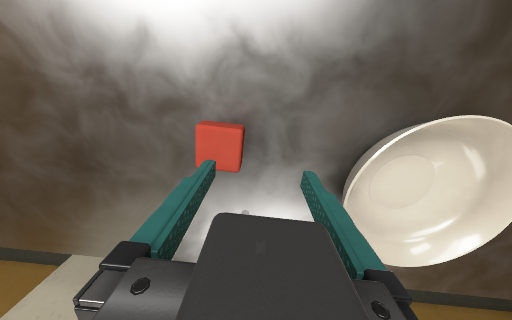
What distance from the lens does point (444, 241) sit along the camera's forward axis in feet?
0.721

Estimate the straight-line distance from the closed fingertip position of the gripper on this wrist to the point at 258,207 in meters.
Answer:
0.099

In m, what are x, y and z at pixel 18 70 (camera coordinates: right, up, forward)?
(-0.257, 0.097, 0.194)

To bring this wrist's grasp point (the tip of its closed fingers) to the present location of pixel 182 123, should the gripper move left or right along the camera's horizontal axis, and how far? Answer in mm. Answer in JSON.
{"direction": "left", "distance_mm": 89}

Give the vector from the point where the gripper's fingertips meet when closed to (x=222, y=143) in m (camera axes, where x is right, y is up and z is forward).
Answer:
(-0.038, 0.030, 0.019)

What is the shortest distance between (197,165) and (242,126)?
6.6cm

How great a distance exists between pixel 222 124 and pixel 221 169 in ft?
0.161

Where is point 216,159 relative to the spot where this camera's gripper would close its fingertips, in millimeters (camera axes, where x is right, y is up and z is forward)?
(-45, 13, 26)

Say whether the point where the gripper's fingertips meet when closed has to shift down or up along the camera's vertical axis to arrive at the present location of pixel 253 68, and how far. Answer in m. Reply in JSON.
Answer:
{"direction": "up", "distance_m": 0.108}

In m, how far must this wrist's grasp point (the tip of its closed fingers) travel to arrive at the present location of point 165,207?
0.089

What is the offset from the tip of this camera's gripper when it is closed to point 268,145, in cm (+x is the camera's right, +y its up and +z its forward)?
(1.2, 3.0, 5.0)

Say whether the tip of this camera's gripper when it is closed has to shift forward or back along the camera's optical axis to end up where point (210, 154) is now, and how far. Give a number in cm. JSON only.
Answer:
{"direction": "forward", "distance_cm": 2.4}

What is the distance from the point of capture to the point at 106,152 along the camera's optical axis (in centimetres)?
22.7

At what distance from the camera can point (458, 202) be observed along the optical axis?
219 millimetres

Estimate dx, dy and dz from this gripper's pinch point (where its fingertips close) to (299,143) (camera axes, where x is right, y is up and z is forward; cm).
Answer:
(5.0, 3.2, 4.8)

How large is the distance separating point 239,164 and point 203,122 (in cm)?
5.9

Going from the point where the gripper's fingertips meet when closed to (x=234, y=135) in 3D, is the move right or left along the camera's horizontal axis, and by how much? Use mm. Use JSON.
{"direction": "left", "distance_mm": 25}

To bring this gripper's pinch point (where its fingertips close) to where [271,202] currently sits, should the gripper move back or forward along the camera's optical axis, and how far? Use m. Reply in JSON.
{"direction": "forward", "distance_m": 0.080}

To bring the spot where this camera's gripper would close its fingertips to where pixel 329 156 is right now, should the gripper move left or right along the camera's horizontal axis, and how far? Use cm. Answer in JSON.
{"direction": "right", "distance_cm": 8.8}

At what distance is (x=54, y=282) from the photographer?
1.486 feet
